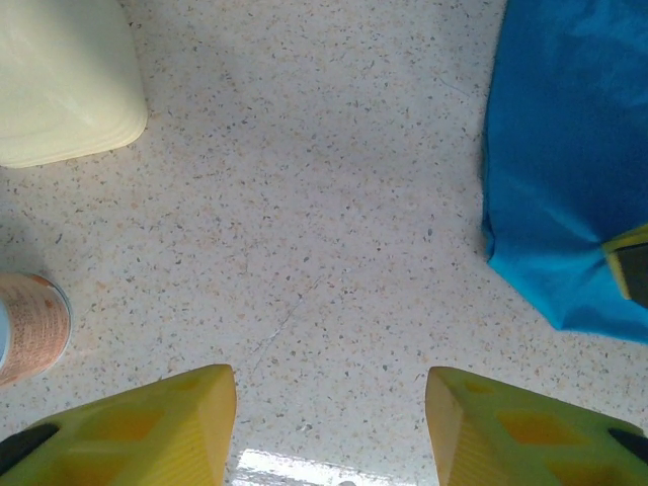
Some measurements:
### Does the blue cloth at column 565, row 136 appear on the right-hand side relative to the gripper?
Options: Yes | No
Yes

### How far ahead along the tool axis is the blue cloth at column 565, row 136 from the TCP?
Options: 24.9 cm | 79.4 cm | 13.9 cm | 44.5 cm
24.9 cm

